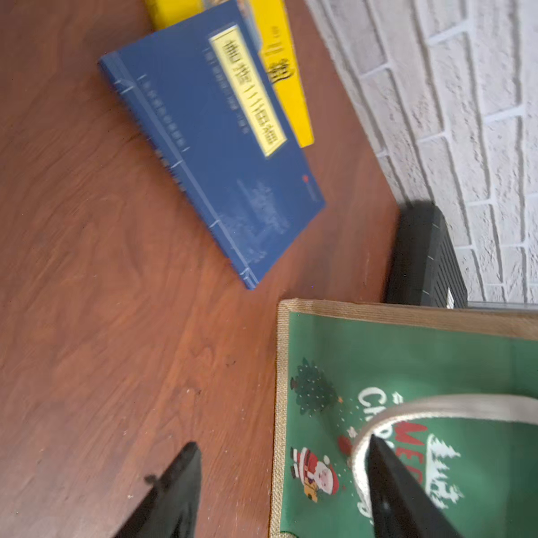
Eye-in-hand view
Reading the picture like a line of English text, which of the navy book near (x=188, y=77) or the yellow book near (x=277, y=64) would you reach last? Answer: the yellow book
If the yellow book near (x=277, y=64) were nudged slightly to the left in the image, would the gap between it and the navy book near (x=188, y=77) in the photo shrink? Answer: yes
